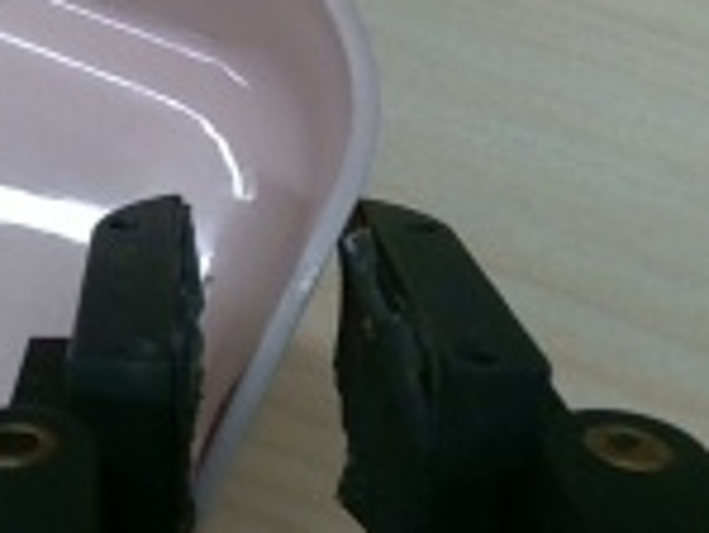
Camera-wise, pixel x=30, y=2 or pixel x=597, y=487, which is closer?
(A) pixel x=30, y=2
(B) pixel x=597, y=487
Answer: (B)
What depth does the camera see pixel x=516, y=140 at?
(A) 0.20 m
(B) 0.10 m
(C) 0.05 m
Answer: (A)
I need to know: is pixel x=473, y=235 over 0.11 m from the camera?
(A) No
(B) Yes
Answer: (B)
From where this photo was taken, how far away is pixel x=235, y=506?
(A) 0.10 m
(B) 0.19 m
Answer: (B)
How far away does pixel x=511, y=102 sit from the point where this was shot?
(A) 0.14 m
(B) 0.20 m
Answer: (B)
